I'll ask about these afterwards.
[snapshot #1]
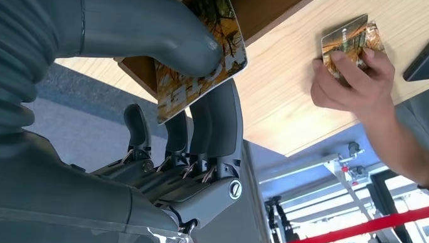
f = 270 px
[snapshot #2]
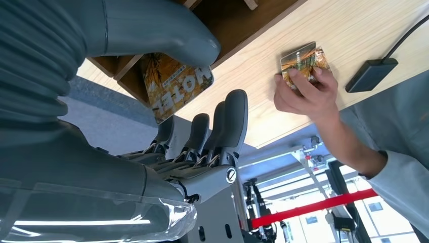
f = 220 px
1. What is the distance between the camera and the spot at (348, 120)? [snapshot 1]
roughly 0.527 meters
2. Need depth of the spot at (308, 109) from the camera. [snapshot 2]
roughly 0.381 meters
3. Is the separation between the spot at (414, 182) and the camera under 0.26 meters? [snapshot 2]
no
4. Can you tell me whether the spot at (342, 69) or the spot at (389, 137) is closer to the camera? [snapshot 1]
the spot at (342, 69)
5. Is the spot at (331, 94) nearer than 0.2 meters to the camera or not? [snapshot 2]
no
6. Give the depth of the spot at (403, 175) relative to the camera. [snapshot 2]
roughly 0.471 meters
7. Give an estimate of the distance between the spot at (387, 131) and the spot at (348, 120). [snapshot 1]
roughly 0.099 meters
